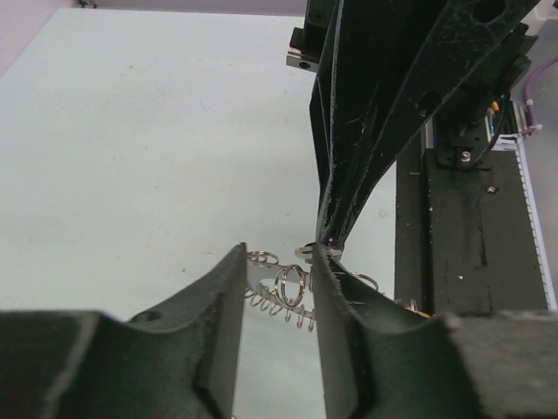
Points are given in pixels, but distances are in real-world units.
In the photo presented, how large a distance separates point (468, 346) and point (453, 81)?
0.335 feet

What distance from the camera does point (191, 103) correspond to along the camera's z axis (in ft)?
1.804

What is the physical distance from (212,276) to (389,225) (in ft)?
1.156

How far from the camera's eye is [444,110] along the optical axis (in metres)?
0.474

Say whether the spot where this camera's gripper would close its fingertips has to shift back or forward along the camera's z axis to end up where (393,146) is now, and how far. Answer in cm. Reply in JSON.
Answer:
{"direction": "back", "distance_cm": 2.0}

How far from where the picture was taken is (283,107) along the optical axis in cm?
53.2

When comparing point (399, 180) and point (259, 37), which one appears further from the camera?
point (259, 37)

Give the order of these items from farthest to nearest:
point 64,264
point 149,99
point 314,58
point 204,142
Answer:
1. point 149,99
2. point 204,142
3. point 64,264
4. point 314,58

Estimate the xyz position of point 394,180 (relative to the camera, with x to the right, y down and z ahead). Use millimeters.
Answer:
(151, -43, 456)

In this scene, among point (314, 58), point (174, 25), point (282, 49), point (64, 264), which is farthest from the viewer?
point (174, 25)

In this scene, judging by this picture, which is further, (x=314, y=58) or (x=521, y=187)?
(x=521, y=187)

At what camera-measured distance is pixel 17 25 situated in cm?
62.9

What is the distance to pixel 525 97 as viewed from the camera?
0.499 meters

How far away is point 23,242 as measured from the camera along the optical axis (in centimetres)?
44.4

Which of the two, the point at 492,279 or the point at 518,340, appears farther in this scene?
the point at 492,279

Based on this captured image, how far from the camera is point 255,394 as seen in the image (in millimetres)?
339

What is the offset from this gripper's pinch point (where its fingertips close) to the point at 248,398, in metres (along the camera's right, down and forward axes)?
(-0.032, 0.168, 0.188)

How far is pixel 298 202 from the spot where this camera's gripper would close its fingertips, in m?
0.301

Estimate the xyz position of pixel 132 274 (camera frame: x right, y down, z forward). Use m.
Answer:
(-0.181, 0.076, 0.412)

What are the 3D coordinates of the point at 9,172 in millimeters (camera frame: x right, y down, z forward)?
(-406, -59, 502)

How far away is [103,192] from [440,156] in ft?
1.524

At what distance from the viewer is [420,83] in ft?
0.372

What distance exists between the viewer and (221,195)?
1.509 ft

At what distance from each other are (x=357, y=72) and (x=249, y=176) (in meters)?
0.362

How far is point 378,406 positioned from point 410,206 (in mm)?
406

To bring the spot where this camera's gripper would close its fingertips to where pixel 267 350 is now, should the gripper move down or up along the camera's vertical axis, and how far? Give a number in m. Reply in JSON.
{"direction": "down", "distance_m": 0.128}

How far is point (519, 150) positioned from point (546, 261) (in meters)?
0.160
